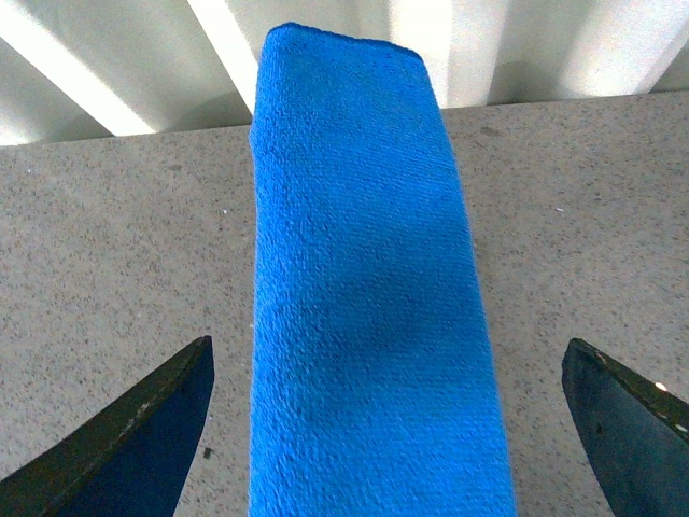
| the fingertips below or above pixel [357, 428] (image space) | above |
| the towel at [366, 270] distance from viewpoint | 17 centimeters |
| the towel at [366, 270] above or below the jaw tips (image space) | above |
